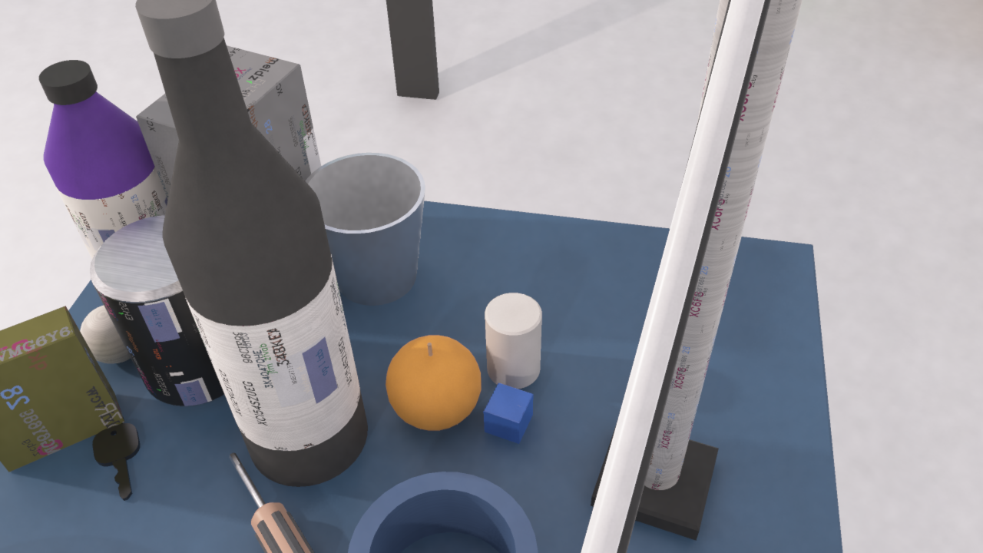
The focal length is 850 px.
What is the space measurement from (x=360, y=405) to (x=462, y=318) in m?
0.120

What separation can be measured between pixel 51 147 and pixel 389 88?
1.910 m

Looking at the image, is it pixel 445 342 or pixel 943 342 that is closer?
pixel 445 342

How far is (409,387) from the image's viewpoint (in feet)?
1.690

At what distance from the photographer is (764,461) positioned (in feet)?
1.735

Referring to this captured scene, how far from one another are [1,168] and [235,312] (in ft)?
6.948

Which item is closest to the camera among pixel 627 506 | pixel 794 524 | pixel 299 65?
pixel 627 506

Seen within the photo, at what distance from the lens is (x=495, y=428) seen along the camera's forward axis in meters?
0.539

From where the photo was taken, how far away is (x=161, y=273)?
49.9cm

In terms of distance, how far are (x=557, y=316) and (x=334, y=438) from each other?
0.629 ft

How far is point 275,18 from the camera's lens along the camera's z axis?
2682 millimetres

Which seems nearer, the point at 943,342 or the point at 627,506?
the point at 627,506

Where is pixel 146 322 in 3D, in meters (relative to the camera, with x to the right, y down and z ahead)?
(-0.203, 0.027, 0.502)

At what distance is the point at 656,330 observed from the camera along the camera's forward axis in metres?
0.223

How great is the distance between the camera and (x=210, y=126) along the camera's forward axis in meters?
0.359

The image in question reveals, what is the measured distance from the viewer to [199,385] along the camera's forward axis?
1.803ft

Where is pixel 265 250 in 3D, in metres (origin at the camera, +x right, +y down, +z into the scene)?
(-0.103, -0.012, 0.390)
